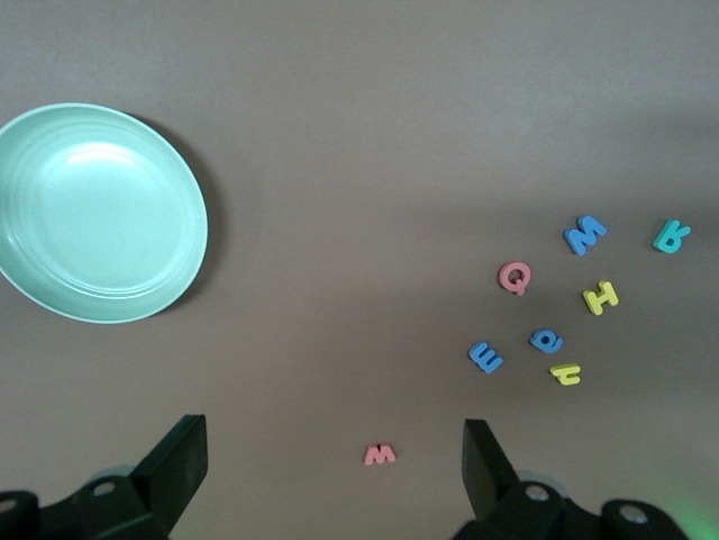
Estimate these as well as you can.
Need depth of the surface at (x=38, y=54) from the camera.
Options: 3632 millimetres | 372 millimetres | 1699 millimetres | 795 millimetres
Answer: 372 millimetres
For the surface at (x=549, y=167) and the surface at (x=89, y=39), which is farther from the camera?
Options: the surface at (x=89, y=39) | the surface at (x=549, y=167)
Answer: the surface at (x=549, y=167)
Checking: how far is the surface at (x=629, y=34) from my camera right now?
Options: 899 millimetres | 1949 millimetres | 415 millimetres | 4224 millimetres
Answer: 415 millimetres
I'd like to know which is nearer the camera: the surface at (x=484, y=505) or the surface at (x=199, y=268).
Options: the surface at (x=484, y=505) | the surface at (x=199, y=268)
Answer: the surface at (x=484, y=505)
Estimate depth: the surface at (x=333, y=50).
Options: 273 millimetres | 393 millimetres | 565 millimetres
Answer: 393 millimetres
